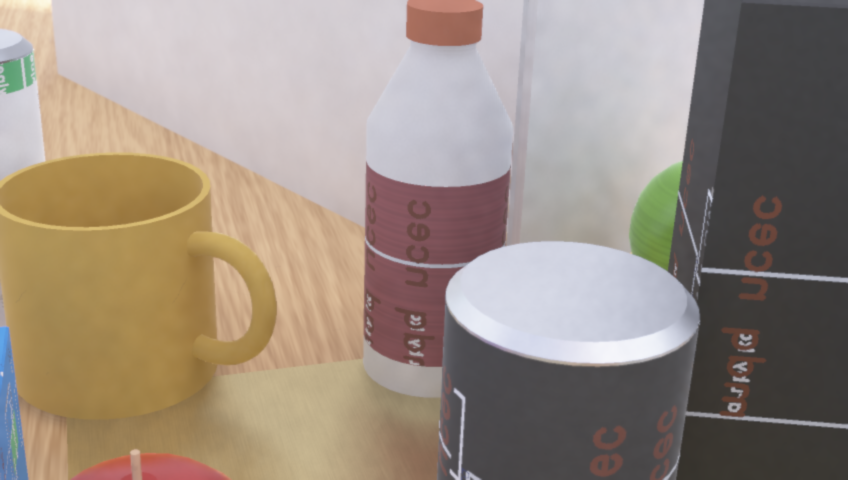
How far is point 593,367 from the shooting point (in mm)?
299

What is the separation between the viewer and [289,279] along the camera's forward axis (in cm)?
58.4

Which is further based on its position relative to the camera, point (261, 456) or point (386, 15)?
point (386, 15)

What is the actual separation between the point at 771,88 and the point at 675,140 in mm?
298

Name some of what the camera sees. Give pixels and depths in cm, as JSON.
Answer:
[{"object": "bottle", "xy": [430, 191], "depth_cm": 44.2}]

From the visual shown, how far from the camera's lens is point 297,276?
0.59 metres

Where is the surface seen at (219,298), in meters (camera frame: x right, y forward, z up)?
(-0.102, 0.562, -0.029)

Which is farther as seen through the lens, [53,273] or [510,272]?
[53,273]

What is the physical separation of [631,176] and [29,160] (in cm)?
30.5

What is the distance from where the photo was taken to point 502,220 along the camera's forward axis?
46.5 cm

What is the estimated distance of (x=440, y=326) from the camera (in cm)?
46.6

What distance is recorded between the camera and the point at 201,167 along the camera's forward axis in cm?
72.9

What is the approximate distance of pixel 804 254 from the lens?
34.8cm

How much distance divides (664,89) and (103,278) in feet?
1.04

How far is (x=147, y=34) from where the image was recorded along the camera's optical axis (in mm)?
785

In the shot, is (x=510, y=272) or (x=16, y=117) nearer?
(x=510, y=272)

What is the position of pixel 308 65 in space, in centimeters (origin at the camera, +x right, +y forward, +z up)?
(-6.7, 65.1, 10.0)

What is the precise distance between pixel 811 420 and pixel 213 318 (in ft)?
0.81
